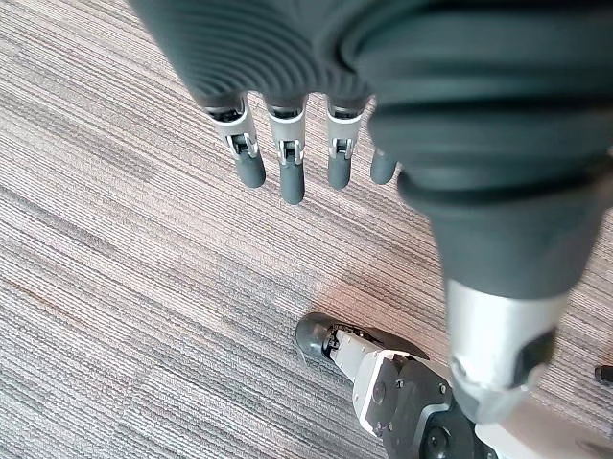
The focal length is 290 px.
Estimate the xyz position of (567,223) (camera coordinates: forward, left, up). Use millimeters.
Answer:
(51, -47, 1)

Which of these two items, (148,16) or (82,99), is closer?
(148,16)

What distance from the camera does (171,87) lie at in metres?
0.487

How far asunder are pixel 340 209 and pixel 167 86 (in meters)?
0.347

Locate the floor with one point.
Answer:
(114, 277)

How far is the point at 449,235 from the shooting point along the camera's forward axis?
0.061 meters

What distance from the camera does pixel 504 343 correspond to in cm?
6.4

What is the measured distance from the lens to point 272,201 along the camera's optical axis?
0.459 m

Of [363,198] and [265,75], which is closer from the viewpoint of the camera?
[265,75]

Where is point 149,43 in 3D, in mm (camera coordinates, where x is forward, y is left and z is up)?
(503, 265, 314)

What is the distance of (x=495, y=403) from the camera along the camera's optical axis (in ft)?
0.243

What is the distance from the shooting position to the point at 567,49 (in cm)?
4.1

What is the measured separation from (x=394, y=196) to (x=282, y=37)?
1.414ft

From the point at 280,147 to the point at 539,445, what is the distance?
0.558 ft

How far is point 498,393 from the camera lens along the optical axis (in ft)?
0.232

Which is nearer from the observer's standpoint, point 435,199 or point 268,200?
point 435,199

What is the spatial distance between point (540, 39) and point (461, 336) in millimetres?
62

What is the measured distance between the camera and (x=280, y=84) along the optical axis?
80mm
